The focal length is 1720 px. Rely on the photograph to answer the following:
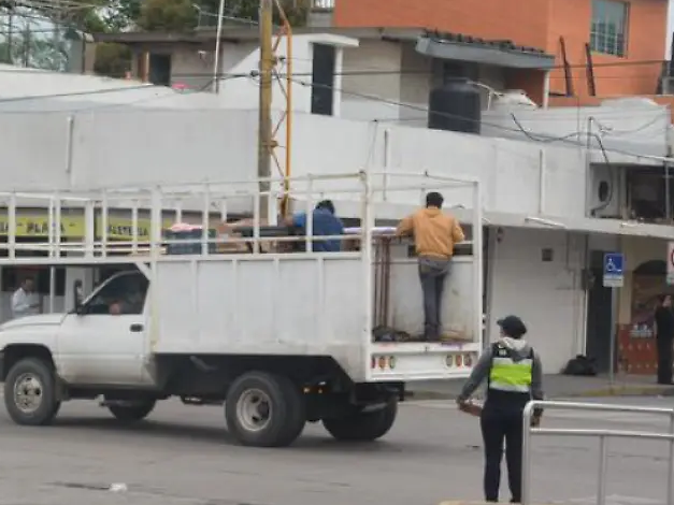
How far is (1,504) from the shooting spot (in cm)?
1385

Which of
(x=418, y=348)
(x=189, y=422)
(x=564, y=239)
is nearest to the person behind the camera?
(x=418, y=348)

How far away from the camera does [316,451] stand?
19.1 metres

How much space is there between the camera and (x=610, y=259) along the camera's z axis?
35.2m

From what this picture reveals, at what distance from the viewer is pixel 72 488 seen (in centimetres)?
1508

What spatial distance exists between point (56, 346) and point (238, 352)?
2764 mm

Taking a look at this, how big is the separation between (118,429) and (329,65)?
20.3 meters

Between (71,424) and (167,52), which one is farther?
(167,52)

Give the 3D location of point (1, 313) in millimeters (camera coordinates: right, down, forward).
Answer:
(-6826, 1236, 34735)

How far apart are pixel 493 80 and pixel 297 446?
25803 millimetres

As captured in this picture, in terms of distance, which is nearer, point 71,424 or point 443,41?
point 71,424

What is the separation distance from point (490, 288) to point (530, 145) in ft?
11.0

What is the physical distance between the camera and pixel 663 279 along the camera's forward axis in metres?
42.7

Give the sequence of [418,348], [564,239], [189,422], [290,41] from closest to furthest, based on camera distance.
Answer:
[418,348] → [189,422] → [290,41] → [564,239]

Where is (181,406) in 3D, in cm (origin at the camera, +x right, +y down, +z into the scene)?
(-230, 228, 2529)

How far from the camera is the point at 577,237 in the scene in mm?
39793

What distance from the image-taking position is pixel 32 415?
2088 cm

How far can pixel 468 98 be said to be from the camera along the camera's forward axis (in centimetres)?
3955

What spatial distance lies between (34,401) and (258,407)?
333 cm

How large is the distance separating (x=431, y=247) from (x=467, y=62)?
952 inches

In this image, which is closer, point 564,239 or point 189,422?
point 189,422

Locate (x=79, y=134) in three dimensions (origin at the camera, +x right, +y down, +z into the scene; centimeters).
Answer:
(-512, -234, 3396)

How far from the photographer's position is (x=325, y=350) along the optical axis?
1833 centimetres
